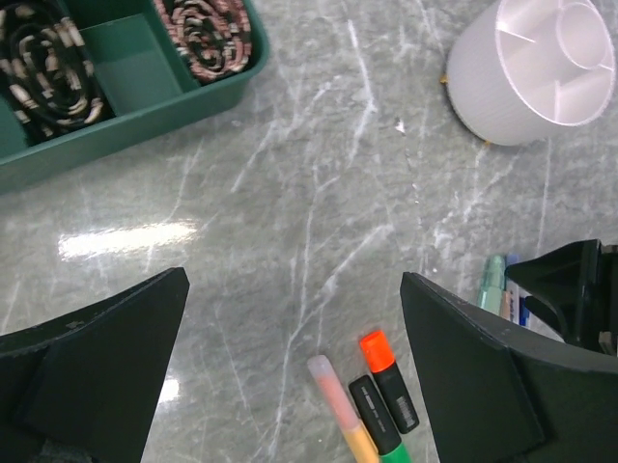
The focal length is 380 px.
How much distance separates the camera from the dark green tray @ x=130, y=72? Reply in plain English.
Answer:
The depth of the dark green tray @ x=130, y=72 is 0.33 m.
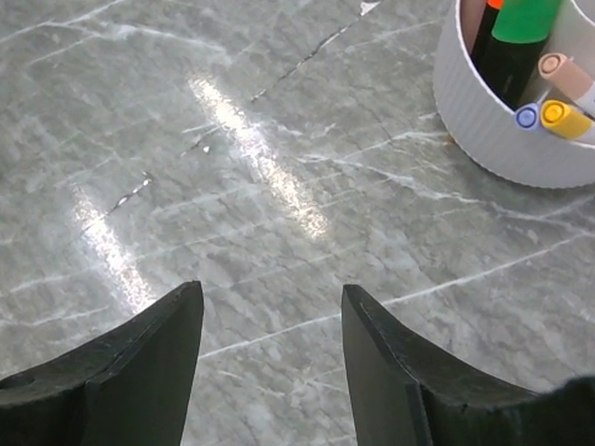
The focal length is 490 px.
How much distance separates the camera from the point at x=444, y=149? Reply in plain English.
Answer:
The depth of the point at x=444, y=149 is 0.34 m.
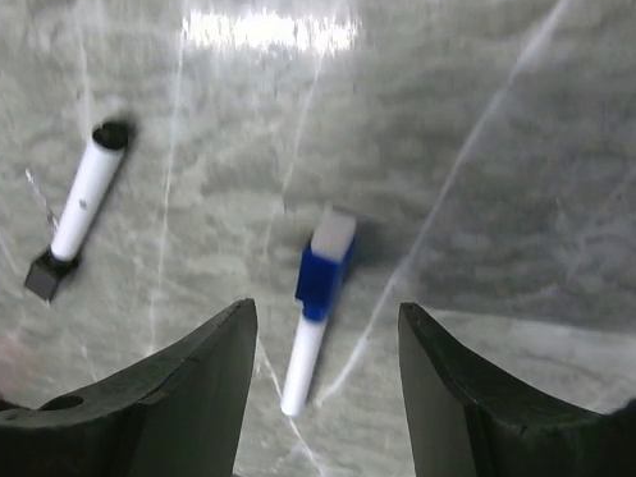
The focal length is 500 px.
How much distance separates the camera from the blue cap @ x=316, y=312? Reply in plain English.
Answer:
The depth of the blue cap @ x=316, y=312 is 0.16 m.
